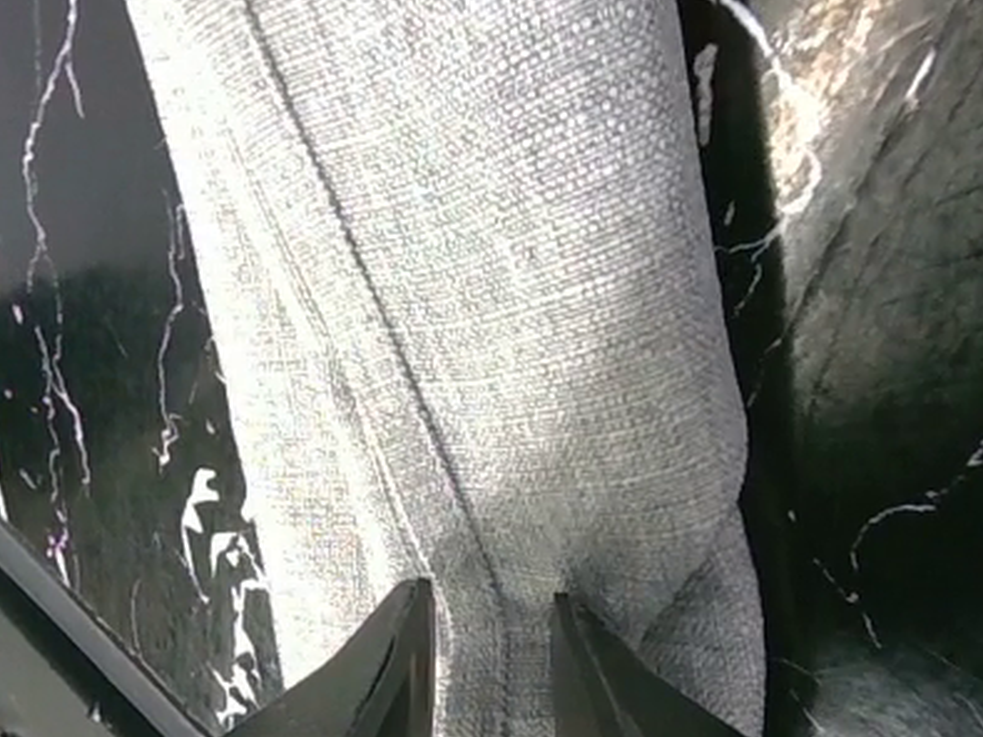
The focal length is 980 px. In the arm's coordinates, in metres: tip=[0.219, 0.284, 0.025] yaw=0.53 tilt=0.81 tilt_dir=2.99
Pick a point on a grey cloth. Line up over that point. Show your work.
Grey cloth: pixel (421, 90)
Where the gripper would land: (490, 611)
Offset right in the picture ≈ -0.007 m
Offset up in the picture ≈ 0.075 m
Picture right, in the arm's axes = (cos(yaw), sin(yaw)) = (cos(0.53), sin(0.53)) = (0.863, 0.506)
Picture up, in the arm's axes = (-sin(yaw), cos(yaw)) = (-0.506, 0.863)
Move = offset right * picture right + offset up * picture up = -0.007 * (0.863, 0.506) + 0.075 * (-0.506, 0.863) = (-0.044, 0.061) m
New position = tip + move = (0.219, 0.284) + (-0.044, 0.061) = (0.175, 0.345) m
Distance to move = sqrt((-0.044)^2 + 0.061^2) = 0.075 m
Lined up already (within 0.02 m)? 0.075 >= 0.02, so no
